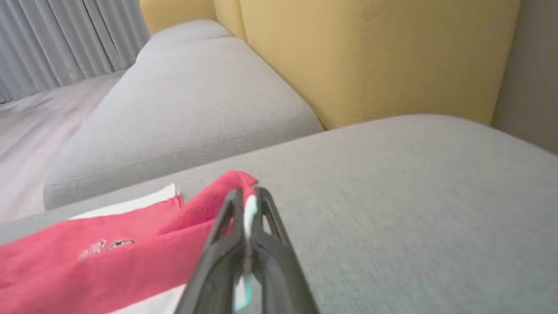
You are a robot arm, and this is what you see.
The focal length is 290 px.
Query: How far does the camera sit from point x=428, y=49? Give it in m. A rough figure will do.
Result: approx. 0.50 m
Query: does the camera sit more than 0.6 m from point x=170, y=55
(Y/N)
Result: Y
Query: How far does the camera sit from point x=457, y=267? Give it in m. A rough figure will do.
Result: approx. 0.20 m
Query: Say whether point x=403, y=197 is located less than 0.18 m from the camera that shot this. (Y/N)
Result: N
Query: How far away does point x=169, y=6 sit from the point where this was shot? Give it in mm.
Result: approx. 2384 mm
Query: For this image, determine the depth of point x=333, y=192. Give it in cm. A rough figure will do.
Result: approx. 28 cm
